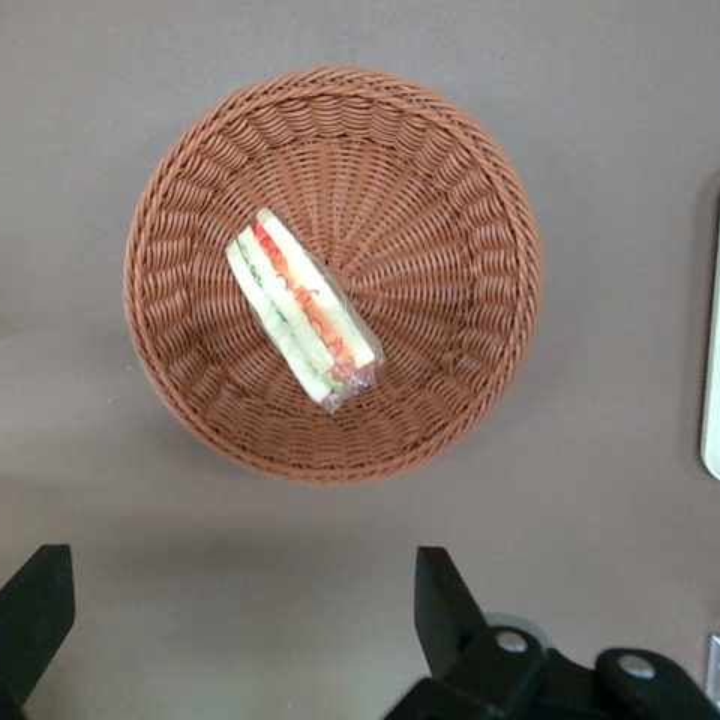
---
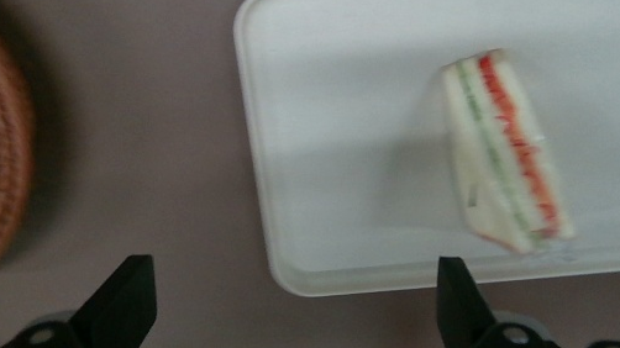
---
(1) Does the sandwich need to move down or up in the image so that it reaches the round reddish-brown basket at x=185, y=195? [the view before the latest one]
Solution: up
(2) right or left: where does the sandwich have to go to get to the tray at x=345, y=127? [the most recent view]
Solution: left
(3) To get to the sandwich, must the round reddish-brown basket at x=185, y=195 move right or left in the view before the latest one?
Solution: right
